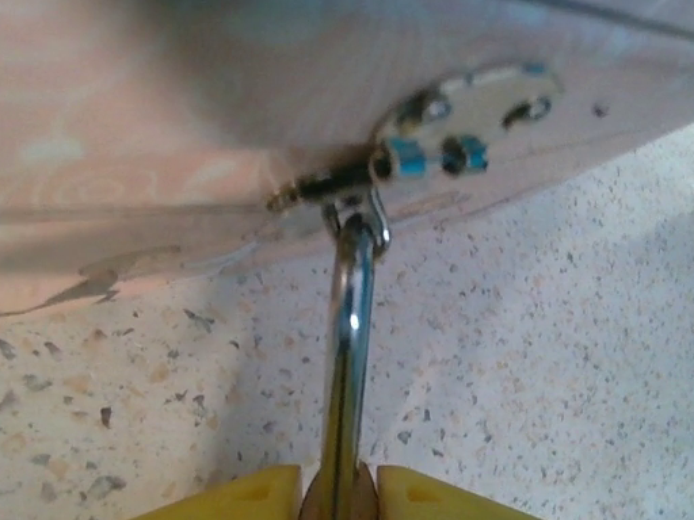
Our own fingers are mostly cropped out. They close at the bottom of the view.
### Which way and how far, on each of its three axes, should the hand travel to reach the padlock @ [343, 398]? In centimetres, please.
right 0.1 centimeters, up 3.3 centimeters, back 1.5 centimeters

